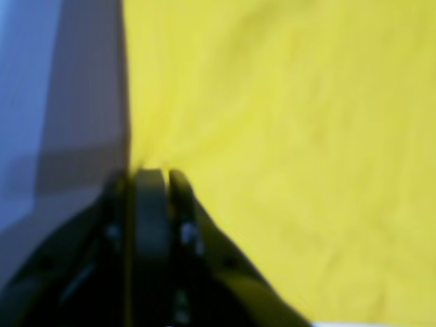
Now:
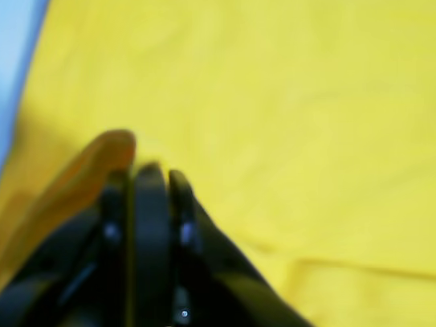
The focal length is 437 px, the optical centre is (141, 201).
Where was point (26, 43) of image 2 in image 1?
out of view
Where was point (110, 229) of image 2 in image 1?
on the gripper
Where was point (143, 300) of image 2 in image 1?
on the gripper
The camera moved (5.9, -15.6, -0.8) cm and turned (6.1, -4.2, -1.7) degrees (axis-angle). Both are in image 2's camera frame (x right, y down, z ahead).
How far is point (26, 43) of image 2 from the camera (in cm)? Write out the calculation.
Match in image 1: out of view, so can't triangulate
Estimated depth ~ 18.7 cm
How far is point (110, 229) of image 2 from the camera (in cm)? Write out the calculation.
Match in image 1: it moves with the camera, so can't triangulate
Estimated depth ~ 9.5 cm
